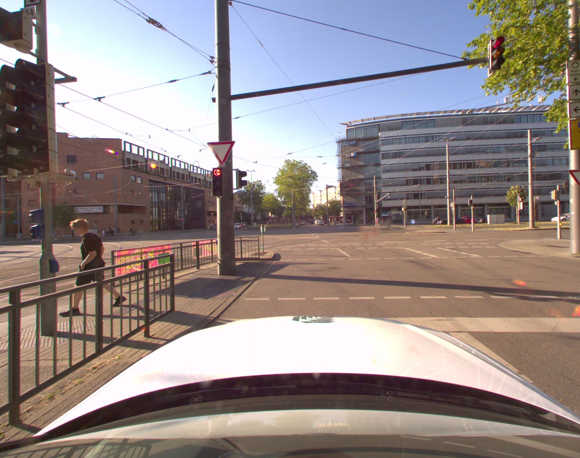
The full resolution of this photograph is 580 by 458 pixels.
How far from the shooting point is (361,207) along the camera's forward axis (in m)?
61.4

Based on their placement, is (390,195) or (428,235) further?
(390,195)

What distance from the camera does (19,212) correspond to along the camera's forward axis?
1974 inches

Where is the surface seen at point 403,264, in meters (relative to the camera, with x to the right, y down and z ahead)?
(3.89, 1.20, 8.40)

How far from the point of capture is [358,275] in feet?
23.0

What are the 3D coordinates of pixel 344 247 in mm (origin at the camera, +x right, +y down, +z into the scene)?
(3148, 1057, 14204)

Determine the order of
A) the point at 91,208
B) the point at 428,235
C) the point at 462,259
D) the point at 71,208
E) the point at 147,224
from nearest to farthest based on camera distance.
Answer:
the point at 462,259 → the point at 428,235 → the point at 71,208 → the point at 91,208 → the point at 147,224

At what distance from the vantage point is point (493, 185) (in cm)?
5331

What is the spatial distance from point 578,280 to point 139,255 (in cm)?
1095

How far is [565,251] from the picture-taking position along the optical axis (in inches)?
393

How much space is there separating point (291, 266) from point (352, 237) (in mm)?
13624

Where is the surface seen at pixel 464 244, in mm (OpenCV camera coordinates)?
(10129, 911, 13863)

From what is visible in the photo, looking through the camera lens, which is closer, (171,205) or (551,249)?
(551,249)

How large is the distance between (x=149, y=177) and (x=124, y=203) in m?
10.0

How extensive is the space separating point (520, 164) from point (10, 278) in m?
76.9

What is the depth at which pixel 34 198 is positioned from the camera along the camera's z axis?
55108 millimetres

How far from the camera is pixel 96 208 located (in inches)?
2202

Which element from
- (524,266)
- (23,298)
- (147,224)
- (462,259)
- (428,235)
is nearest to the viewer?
(23,298)

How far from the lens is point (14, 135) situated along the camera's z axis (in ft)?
11.9

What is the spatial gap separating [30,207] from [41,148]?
71.0m

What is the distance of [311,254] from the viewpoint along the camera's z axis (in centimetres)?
1158

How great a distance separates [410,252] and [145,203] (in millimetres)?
65117

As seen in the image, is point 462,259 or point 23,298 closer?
point 23,298
